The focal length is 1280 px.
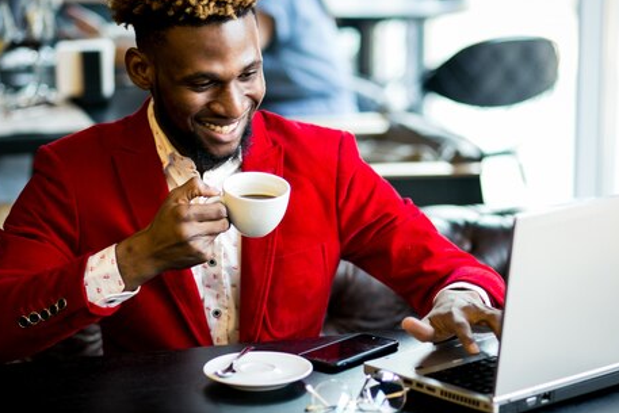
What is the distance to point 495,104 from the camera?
497 centimetres

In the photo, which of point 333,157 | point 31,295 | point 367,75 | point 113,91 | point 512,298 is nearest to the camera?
point 512,298

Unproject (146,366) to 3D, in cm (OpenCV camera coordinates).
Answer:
(-24, 24, 190)

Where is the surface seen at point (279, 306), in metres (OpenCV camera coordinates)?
(-0.05, 0.17, 2.20)

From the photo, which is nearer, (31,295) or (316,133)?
(31,295)

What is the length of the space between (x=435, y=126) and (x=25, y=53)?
1.87 m

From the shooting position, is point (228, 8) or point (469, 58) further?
point (469, 58)

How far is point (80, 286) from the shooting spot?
189 centimetres

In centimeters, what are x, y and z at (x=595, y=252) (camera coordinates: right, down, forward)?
(37, 6, 164)

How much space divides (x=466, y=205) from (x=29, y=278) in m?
1.90

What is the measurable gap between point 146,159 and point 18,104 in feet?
6.65

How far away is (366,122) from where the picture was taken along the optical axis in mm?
4124

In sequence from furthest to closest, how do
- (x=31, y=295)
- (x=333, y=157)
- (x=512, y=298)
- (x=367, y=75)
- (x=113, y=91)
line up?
(x=367, y=75)
(x=113, y=91)
(x=333, y=157)
(x=31, y=295)
(x=512, y=298)

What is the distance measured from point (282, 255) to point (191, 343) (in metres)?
0.21

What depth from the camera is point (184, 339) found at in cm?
215

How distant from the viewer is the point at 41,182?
2.14 metres

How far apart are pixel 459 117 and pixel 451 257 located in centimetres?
522

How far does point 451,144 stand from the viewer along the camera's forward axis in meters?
3.79

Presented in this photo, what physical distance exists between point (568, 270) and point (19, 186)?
527 cm

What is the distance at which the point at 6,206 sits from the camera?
3770mm

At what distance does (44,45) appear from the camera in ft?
13.8

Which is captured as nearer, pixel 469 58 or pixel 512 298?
pixel 512 298

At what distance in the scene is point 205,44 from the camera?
2.03m
